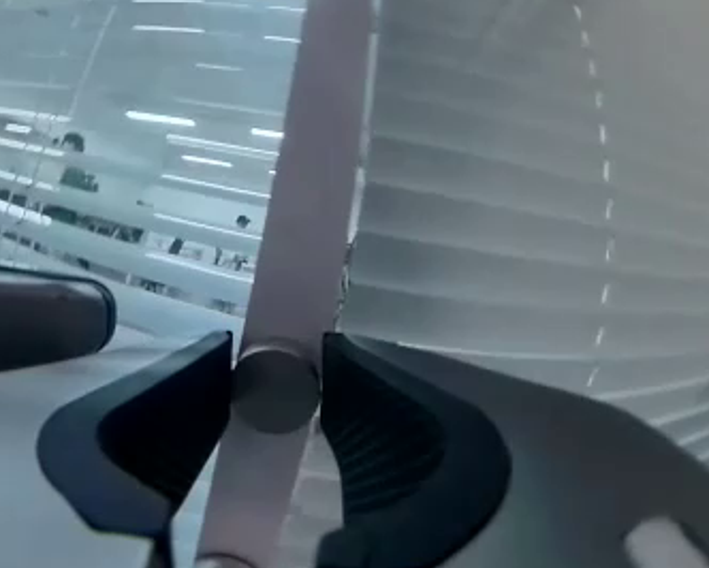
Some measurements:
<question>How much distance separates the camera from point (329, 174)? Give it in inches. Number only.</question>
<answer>4.3</answer>
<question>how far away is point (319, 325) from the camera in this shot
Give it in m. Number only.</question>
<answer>0.117</answer>
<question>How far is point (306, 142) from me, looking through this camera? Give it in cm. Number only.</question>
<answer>10.6</answer>
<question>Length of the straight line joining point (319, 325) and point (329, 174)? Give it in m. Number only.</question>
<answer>0.054</answer>
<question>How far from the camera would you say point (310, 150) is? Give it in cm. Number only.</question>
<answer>10.7</answer>
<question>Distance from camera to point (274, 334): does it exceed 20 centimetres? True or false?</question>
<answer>False</answer>
